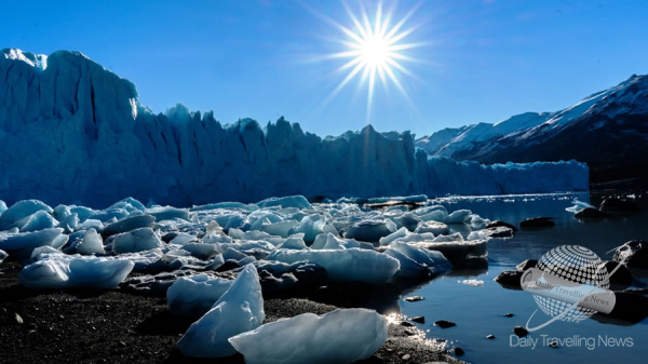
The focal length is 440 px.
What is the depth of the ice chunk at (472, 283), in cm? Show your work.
Edges: (457, 282), (484, 282)
Actual size ~ 30.9 cm
Size in pixels = 484 - 457 = 27 px
Distance = focal length * actual size / size in pixels = 440 * 30.9 / 27 = 503.6 cm
